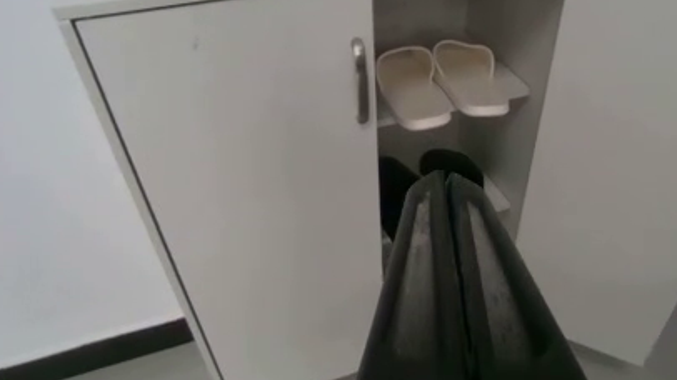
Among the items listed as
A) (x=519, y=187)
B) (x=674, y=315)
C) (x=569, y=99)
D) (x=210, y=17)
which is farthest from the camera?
(x=674, y=315)

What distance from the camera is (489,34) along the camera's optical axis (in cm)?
89.5

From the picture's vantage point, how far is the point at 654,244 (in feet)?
2.558

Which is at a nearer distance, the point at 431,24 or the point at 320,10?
the point at 320,10

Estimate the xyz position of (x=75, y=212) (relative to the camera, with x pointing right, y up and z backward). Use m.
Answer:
(-0.449, -0.040, -0.998)

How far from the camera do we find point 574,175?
0.785m

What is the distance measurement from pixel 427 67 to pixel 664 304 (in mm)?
537

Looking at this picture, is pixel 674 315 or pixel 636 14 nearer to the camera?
pixel 636 14

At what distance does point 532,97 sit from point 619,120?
0.454 ft

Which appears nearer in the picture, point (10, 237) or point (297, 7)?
point (297, 7)

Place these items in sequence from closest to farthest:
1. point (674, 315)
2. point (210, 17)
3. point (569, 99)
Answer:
1. point (210, 17)
2. point (569, 99)
3. point (674, 315)

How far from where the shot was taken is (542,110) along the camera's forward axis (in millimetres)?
751

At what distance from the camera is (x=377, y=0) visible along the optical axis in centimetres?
91.5

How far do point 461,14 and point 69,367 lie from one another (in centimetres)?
106.6

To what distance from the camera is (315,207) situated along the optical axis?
0.712 meters

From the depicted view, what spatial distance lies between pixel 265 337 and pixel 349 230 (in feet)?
0.758

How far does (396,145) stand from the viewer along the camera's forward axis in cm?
107.9

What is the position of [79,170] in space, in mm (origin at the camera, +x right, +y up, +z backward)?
(-421, 30, -952)

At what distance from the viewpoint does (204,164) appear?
62.7 cm

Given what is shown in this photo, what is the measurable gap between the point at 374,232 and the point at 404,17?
40.2cm

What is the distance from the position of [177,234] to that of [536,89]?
1.748 ft

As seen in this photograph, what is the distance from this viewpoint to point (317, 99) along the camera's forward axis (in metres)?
0.616

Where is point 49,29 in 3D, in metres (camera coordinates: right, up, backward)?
(-0.391, 0.218, -0.804)
